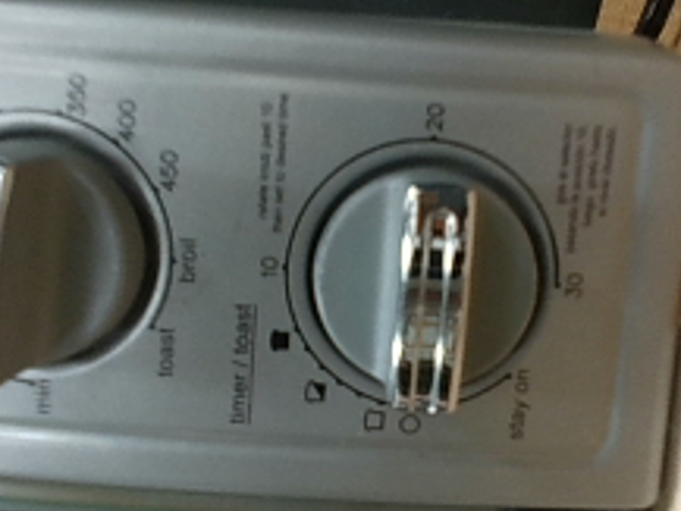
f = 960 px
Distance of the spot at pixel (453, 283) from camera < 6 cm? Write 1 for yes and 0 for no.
0

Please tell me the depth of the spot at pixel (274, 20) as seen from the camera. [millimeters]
148 mm

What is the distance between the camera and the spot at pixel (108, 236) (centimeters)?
14.7 cm

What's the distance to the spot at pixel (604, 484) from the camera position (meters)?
0.158 m

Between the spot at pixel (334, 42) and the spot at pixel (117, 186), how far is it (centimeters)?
4.0 cm

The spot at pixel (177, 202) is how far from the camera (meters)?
0.150 m

